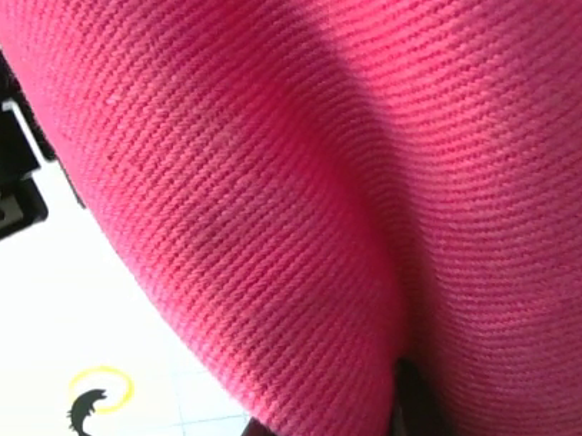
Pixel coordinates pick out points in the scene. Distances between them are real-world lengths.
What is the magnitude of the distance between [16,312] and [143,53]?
2.420ft

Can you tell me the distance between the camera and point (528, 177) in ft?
0.227

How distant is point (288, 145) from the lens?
0.239ft

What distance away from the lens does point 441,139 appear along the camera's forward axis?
2.77 inches

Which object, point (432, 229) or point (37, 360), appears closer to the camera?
point (432, 229)

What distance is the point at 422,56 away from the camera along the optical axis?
6.6cm

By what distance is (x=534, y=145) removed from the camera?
6.7 cm

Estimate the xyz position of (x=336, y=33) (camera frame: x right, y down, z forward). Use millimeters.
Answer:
(6, -24, 70)

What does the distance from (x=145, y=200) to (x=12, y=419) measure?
79.6 centimetres

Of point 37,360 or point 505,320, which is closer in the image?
point 505,320

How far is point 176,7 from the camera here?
0.069m

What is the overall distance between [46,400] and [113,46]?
775mm

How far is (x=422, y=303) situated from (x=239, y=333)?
0.029m

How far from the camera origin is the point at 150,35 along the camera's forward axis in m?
0.069

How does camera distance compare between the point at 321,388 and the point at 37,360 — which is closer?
the point at 321,388

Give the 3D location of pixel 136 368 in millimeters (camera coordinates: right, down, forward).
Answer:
(-195, 190, 740)

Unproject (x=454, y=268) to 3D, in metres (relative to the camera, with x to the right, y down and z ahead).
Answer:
(0.023, 0.007, 0.079)

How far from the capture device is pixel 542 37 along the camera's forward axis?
0.205 feet

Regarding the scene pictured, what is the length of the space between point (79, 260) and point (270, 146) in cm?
68.4

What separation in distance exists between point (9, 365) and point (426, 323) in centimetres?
76.7

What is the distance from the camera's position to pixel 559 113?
66 mm
